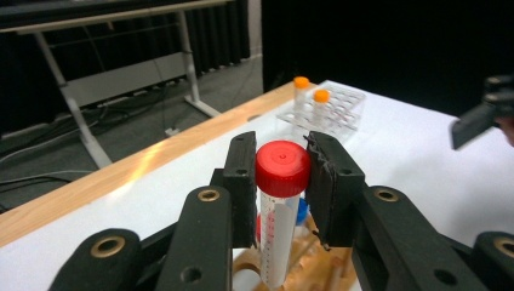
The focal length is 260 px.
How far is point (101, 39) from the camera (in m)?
1.762
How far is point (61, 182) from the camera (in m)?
1.350
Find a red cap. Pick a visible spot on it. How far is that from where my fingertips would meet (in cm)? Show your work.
Where the fingertips would meet: pixel (279, 163), depth ≈ 11.4 cm
Red cap: pixel (283, 165), depth ≈ 9.1 cm
Forward = object depth − fingertip depth = 9.1 − 11.4 = -2.3 cm
Right of the fingertips ≈ -0.1 cm
Down from the fingertips ≈ -0.1 cm
Total distance = √(forward² + right² + down²) = √((-2.3)² + (-0.1)² + (-0.1)²) = 2.3 cm
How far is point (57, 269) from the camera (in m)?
0.290
